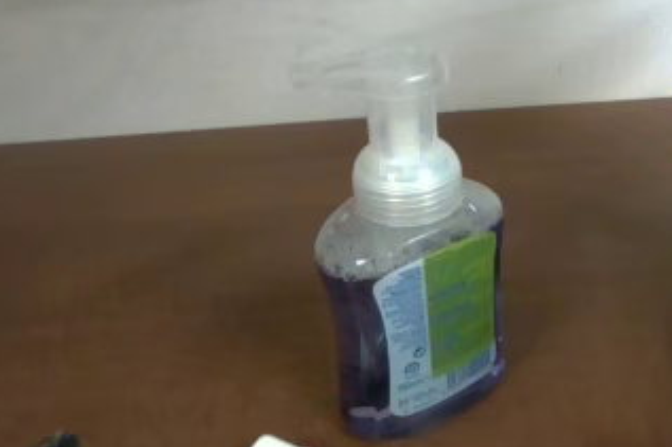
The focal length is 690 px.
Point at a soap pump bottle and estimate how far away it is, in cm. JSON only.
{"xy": [412, 236], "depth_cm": 25.6}
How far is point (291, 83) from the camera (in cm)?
59.8
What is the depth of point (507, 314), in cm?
37.6
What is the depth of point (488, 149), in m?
0.55
